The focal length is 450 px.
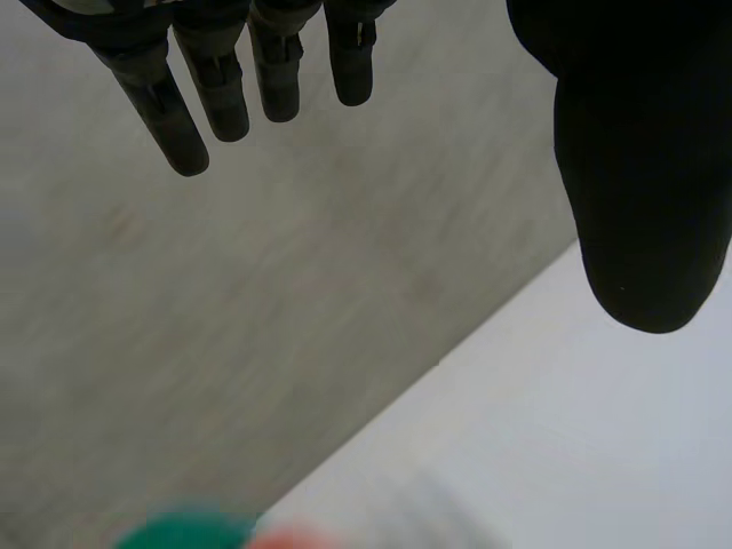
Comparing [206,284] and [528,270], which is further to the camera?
[528,270]

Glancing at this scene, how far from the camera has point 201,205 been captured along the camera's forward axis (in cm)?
55.9

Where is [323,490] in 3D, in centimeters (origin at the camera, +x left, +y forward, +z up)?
(5.4, 54.5, -25.9)

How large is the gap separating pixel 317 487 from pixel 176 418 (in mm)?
196

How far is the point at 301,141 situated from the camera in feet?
1.95

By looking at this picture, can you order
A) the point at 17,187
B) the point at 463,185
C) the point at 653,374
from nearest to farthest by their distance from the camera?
the point at 653,374
the point at 17,187
the point at 463,185

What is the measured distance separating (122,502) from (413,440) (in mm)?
360

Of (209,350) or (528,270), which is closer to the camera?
(209,350)

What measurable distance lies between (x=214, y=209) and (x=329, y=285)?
177 mm

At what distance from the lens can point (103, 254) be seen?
0.53 meters

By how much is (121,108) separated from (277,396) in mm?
403

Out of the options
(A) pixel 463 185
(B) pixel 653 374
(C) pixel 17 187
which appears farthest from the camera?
(A) pixel 463 185

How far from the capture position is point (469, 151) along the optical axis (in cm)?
67.0

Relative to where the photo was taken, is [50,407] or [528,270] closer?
[50,407]

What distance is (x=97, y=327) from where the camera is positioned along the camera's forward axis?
0.53 meters

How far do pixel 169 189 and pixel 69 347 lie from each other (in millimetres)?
219

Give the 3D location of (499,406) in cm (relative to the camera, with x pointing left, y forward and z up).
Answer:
(-13.8, 46.7, -13.4)

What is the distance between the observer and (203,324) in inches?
22.14

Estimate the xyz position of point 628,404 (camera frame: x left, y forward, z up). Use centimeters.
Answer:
(-21.3, 36.3, -10.3)

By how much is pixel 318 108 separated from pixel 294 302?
263 millimetres

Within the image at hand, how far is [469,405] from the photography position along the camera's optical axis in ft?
1.66

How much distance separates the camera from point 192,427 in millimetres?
561

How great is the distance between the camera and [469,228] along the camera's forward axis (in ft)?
2.21
